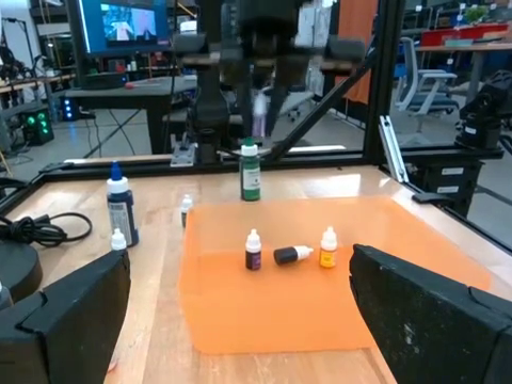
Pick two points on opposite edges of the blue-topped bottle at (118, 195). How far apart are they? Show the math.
Real size ≈ 11.1 cm
Opposite edges: (114, 161), (125, 240)
Size in pixels = sqrt((125 - 114)^2 + (240 - 161)^2) = 80 px
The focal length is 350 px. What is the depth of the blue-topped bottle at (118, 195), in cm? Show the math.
Depth = focal length * real size / size in pixels = 350 * 11.1 / 80 = 48.6 cm
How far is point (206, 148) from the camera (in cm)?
74.8
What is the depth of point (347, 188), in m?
0.618
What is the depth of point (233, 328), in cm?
28.3
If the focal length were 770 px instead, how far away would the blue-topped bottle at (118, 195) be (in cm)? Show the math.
Depth = focal length * real size / size in pixels = 770 * 11.1 / 80 = 106.8 cm
